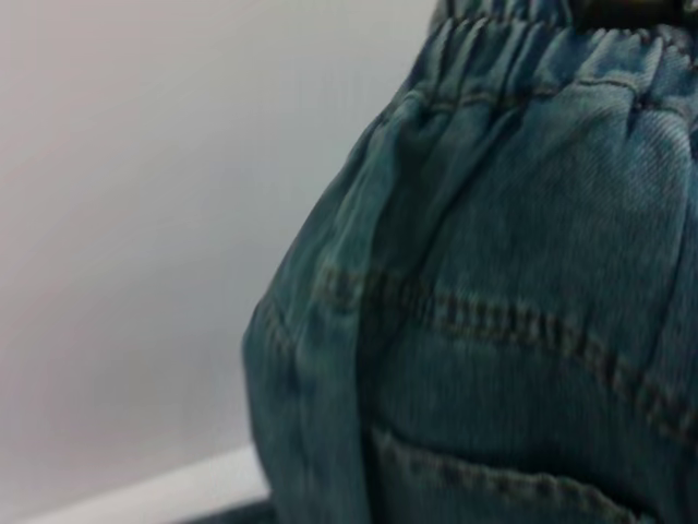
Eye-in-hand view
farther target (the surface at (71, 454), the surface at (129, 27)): the surface at (71, 454)
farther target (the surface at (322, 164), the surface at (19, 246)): the surface at (322, 164)
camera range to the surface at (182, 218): 34.3 centimetres
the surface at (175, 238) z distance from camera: 34.6 centimetres
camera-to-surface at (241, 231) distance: 36.3 centimetres
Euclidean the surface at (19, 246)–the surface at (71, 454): 13.0 centimetres
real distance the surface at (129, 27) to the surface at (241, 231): 12.1 centimetres
